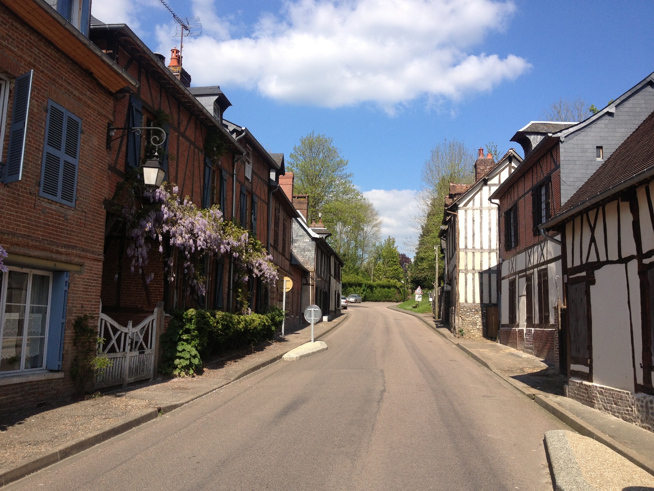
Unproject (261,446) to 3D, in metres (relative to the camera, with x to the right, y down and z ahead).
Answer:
(-0.81, 2.47, 6.75)

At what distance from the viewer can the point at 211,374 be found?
12.7m

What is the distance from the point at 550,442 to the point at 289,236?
2211 cm

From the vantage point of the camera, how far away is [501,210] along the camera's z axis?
23078 millimetres

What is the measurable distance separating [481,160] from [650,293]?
863 inches

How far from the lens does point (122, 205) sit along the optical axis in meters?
10.8

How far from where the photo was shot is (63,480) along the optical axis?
5477 mm

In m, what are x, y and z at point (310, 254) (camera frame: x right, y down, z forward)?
(-1.08, 0.58, 34.78)

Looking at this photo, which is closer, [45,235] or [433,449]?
[433,449]

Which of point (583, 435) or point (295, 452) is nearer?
point (295, 452)

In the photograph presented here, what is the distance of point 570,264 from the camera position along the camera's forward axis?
11336 millimetres

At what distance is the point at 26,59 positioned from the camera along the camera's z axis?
800 centimetres

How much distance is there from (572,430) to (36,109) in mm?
9418

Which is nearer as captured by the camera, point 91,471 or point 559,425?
point 91,471

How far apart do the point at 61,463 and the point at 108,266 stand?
7563 millimetres

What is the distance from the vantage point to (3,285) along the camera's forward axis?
307 inches

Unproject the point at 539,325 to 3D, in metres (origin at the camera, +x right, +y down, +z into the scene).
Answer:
(6.74, 2.54, 17.36)

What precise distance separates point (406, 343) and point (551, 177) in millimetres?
9427

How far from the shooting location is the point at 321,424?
797 cm

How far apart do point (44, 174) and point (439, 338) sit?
2106 centimetres

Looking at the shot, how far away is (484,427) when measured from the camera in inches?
319

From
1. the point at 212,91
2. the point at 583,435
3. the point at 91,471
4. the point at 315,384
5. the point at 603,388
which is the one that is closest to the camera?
the point at 91,471

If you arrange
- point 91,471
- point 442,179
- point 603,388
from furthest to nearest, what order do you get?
point 442,179, point 603,388, point 91,471
